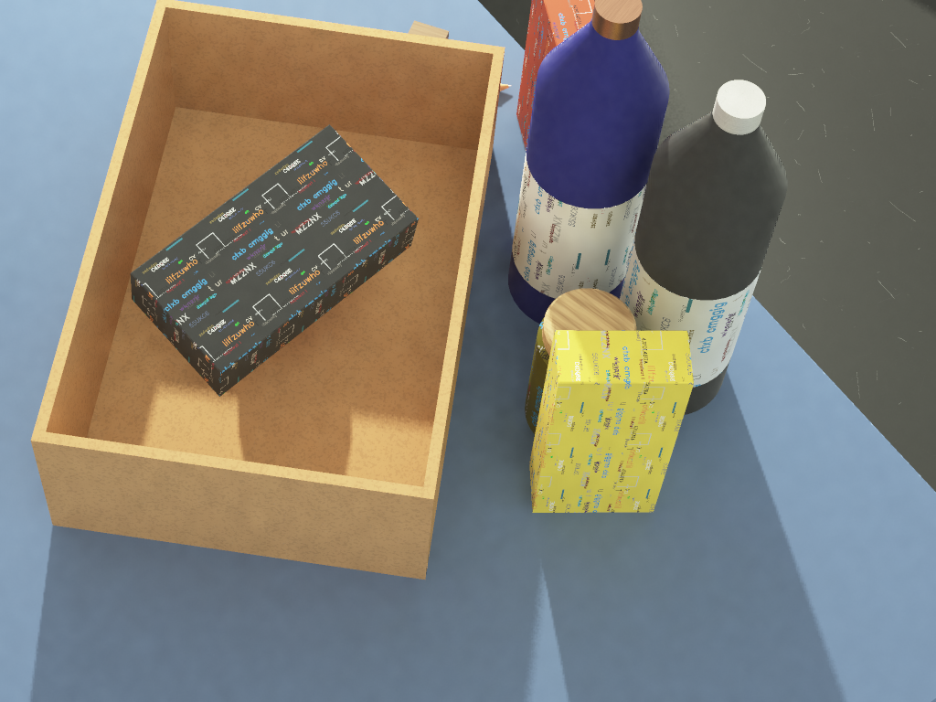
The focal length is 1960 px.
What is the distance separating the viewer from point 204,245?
4.348 ft

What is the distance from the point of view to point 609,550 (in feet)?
4.494

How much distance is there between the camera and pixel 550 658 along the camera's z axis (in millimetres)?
1324

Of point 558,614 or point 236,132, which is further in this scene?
point 236,132

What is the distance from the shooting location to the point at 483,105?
4.909ft

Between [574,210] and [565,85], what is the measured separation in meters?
0.107

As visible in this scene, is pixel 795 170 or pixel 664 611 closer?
pixel 664 611

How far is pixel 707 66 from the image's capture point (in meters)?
2.748

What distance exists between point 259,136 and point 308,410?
0.251 m

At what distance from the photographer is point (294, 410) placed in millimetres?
1409

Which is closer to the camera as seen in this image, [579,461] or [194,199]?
[579,461]

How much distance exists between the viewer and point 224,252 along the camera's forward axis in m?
1.326

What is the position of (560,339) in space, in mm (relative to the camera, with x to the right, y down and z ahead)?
(59, -7, 1246)

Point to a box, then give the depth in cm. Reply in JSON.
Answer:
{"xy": [273, 259], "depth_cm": 132.9}

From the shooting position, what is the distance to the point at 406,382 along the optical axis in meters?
1.428

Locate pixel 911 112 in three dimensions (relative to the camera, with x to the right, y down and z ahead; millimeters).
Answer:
(617, -331, 2727)

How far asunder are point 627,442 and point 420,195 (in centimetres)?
31.8

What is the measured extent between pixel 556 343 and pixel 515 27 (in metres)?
1.583
